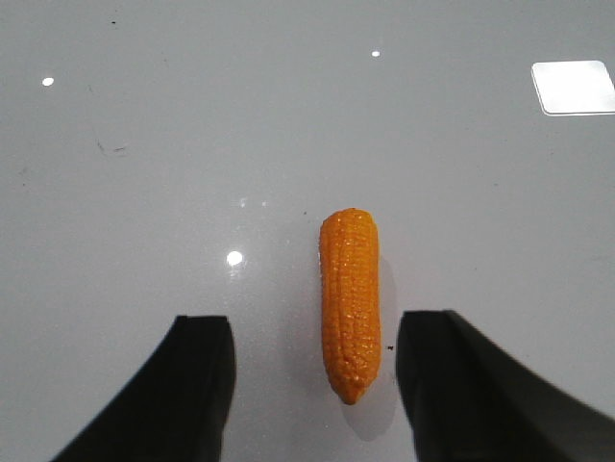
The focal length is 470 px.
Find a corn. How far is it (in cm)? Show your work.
Location: (349, 233)
Edge pixels: (348, 209), (352, 403)
Size in the image = sqrt((352 - 348)^2 + (403 - 209)^2) = 194 px
Actual size: about 13.2 cm
Depth = focal length * actual size / size in the image = 470 * 13.2 / 194 = 32.0 cm
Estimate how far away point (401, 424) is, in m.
0.304
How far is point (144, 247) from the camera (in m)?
0.396
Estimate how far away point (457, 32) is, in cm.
51.9
